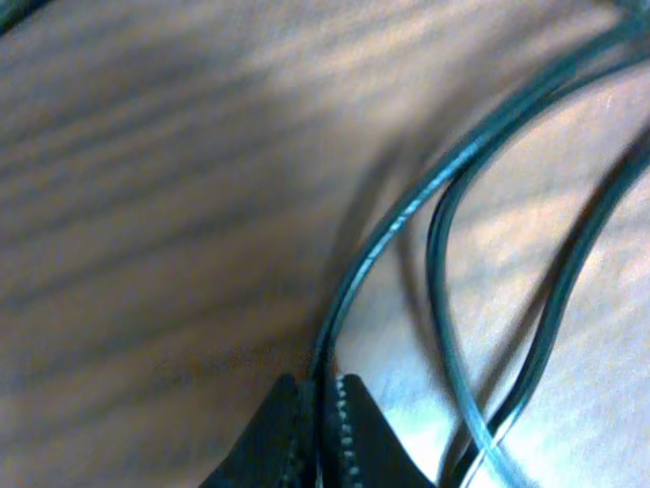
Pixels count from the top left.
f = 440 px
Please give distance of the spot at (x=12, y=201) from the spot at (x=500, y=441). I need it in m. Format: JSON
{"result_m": 0.125}
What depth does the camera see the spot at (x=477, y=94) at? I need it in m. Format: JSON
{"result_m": 0.108}
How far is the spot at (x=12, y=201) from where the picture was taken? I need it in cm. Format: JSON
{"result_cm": 9.1}
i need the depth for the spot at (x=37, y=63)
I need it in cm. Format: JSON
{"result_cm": 9.2}
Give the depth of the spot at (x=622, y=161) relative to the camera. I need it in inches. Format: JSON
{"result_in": 4.5}
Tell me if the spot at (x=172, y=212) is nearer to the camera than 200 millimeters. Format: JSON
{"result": true}
